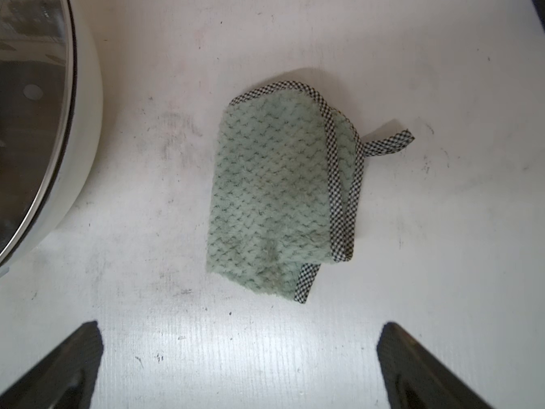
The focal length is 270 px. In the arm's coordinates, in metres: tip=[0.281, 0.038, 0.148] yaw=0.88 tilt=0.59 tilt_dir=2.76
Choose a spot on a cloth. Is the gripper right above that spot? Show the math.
Cloth: pixel (269, 189)
Spot straight below the gripper: (269, 273)
Error right in the image ≈ 0.001 m
Error up in the image ≈ 0.060 m
Image right, in the arm's axes = (cos(yaw), sin(yaw)) = (cos(0.88), sin(0.88)) = (0.637, 0.771)
Image up, in the arm's axes = (-sin(yaw), cos(yaw)) = (-0.771, 0.637)
Move = error right × image right + error up × image up = 0.001 × (0.637, 0.771) + 0.060 × (-0.771, 0.637) = (-0.046, 0.039) m
Target = tip + move = (0.281, 0.038) + (-0.046, 0.039) = (0.235, 0.077) m
Length of the move = √((-0.046)² + 0.039²) = 0.060 m
Lined up (within 0.02 m)? 0.060 ≥ 0.02, so no
